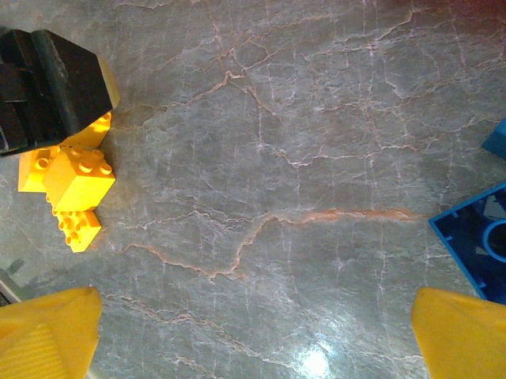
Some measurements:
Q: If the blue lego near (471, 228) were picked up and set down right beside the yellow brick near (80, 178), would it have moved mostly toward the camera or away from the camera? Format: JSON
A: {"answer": "away from the camera"}
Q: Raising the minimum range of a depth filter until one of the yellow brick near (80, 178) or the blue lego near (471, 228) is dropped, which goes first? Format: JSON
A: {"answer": "the blue lego"}
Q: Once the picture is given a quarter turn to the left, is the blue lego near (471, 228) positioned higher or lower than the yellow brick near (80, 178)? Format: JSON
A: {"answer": "higher"}
